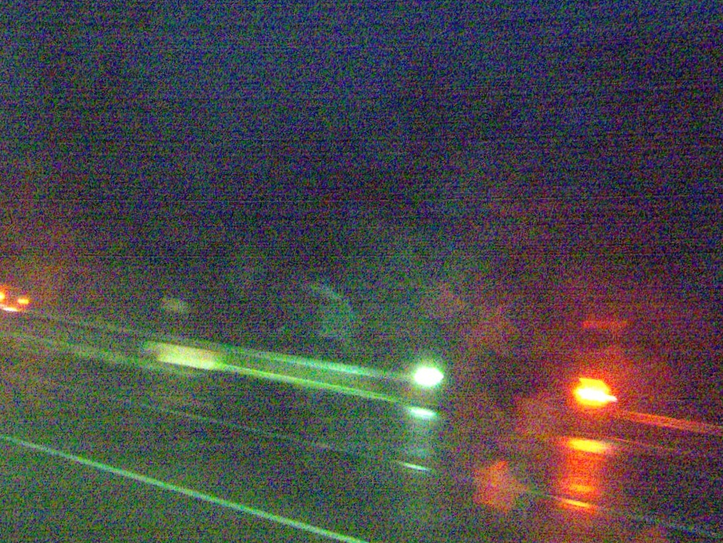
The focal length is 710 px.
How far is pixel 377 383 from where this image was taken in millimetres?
29054

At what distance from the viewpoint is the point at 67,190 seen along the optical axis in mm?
51584

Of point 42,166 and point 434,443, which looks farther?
point 42,166

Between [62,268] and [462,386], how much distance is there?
4038cm

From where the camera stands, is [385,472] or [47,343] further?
[47,343]

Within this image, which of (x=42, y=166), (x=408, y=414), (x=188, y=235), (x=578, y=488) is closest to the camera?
(x=578, y=488)

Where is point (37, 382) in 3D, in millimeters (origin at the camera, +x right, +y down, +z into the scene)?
(-5594, 1821, 11480)

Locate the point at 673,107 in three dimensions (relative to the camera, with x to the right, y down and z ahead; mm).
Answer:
(628, -321, 1624)

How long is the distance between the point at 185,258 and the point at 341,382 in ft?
39.7

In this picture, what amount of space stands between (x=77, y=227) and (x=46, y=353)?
3891 centimetres

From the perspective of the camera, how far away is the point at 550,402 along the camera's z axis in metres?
19.4

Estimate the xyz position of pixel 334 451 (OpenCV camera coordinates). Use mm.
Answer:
(-359, 2269, 9243)

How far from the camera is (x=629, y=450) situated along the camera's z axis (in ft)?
43.6

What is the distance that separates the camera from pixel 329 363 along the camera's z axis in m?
30.2

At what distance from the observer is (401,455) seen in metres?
9.32

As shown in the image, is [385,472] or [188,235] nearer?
[385,472]

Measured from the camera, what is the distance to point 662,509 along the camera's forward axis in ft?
27.7

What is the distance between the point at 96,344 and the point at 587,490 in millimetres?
11304

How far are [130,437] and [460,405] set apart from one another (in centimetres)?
1384

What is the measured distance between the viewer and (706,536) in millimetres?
7642

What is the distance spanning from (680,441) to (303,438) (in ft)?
58.4

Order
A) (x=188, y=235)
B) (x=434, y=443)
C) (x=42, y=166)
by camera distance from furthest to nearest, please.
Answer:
1. (x=42, y=166)
2. (x=188, y=235)
3. (x=434, y=443)

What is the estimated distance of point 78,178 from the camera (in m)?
51.9
